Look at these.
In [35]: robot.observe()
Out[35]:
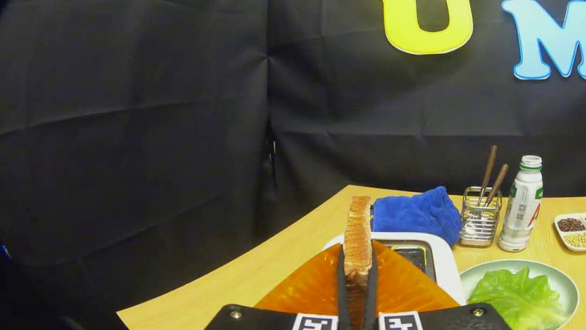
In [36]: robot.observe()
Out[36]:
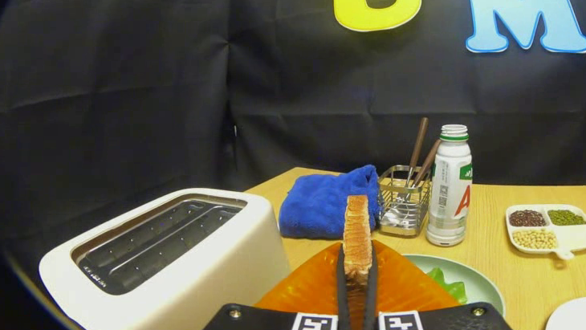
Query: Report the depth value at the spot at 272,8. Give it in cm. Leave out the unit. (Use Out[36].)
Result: 79
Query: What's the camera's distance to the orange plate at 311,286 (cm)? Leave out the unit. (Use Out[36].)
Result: 10
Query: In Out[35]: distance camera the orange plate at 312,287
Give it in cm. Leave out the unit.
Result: 10
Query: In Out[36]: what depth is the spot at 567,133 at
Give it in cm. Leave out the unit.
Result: 37
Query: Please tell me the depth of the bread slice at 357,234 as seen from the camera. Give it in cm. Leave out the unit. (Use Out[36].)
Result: 14
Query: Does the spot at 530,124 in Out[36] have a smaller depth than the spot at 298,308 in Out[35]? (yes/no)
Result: No.
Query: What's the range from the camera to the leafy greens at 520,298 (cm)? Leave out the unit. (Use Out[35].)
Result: 20
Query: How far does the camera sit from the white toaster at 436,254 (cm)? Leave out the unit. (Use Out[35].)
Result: 19
